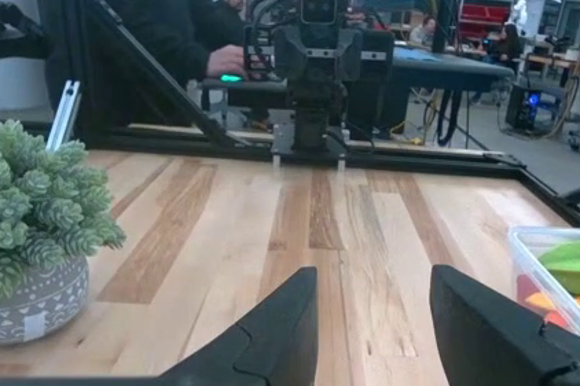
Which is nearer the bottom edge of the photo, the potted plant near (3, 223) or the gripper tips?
The gripper tips are nearer the bottom of the photo than the potted plant near (3, 223).
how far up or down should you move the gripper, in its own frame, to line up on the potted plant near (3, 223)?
The gripper should go 0.05m down.
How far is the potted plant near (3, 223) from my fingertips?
It measures 0.26m.
